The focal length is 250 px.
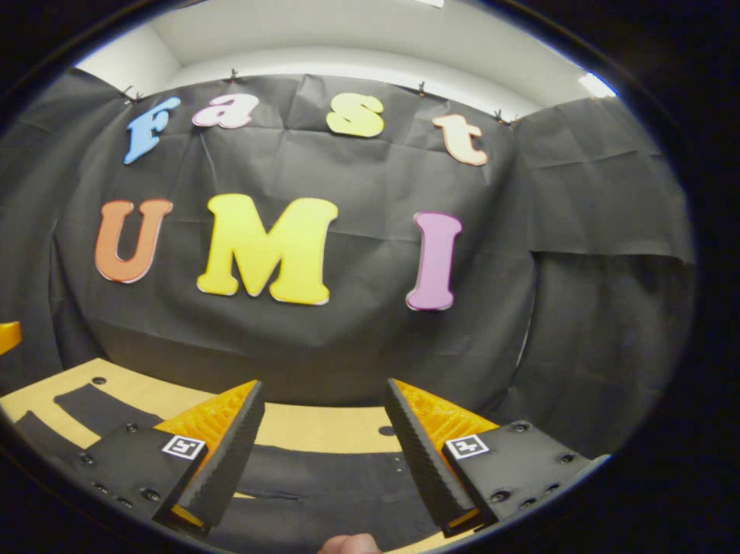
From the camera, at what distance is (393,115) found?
2.469 feet

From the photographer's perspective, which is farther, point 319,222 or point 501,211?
point 501,211

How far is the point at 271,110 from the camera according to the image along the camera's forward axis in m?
0.618

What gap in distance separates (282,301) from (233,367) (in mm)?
261

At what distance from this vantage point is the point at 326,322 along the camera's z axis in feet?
2.033

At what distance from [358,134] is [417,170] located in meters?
0.239

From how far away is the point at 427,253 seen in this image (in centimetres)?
70.5

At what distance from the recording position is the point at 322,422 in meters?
0.548

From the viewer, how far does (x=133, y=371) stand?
46.4 centimetres

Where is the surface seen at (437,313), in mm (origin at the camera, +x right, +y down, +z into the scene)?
(207, 121, 718)

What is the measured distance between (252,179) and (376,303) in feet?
1.723

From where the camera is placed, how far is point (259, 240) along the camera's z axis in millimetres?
588

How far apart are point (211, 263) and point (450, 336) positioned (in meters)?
0.741

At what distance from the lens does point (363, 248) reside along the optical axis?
0.663m

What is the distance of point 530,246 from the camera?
83.2 cm

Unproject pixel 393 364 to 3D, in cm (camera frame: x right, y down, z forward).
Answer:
(7.6, 28.8, 68.6)

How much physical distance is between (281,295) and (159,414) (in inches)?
20.23

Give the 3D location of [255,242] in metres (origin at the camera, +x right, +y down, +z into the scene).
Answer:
(-0.292, -0.105, 0.585)

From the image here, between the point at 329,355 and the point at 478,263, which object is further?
the point at 478,263

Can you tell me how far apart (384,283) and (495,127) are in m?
1.049

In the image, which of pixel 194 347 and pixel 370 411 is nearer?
pixel 194 347
